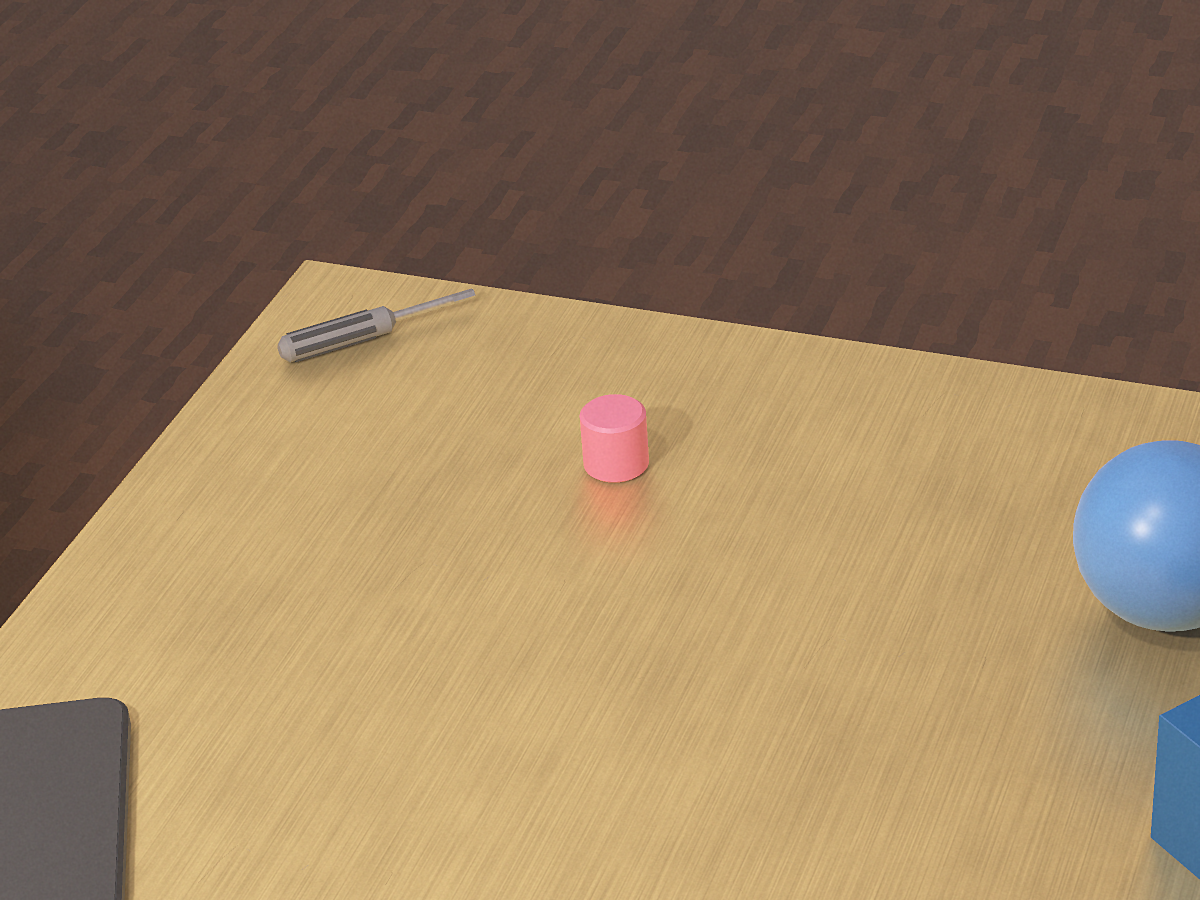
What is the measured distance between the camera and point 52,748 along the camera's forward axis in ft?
3.16

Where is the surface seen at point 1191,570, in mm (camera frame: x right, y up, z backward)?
(200, -41, -948)

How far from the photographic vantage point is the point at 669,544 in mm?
1047

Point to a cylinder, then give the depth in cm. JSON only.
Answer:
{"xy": [614, 438], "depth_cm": 106.7}

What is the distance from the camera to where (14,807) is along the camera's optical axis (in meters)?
0.94

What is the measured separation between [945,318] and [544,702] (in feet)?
4.90

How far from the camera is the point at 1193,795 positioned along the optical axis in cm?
87.5

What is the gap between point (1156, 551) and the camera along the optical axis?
3.110ft

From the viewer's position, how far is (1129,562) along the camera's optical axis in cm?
95.3

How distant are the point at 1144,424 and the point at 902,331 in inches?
52.13

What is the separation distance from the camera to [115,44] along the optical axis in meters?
2.94

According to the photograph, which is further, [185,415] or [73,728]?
[185,415]

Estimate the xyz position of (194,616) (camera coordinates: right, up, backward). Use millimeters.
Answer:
(-149, -61, -1030)

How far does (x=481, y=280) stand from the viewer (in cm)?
252.0

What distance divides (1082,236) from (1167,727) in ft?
5.53

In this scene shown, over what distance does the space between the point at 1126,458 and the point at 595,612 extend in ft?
0.65

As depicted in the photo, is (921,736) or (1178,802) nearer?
(1178,802)

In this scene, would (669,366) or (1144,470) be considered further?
(669,366)
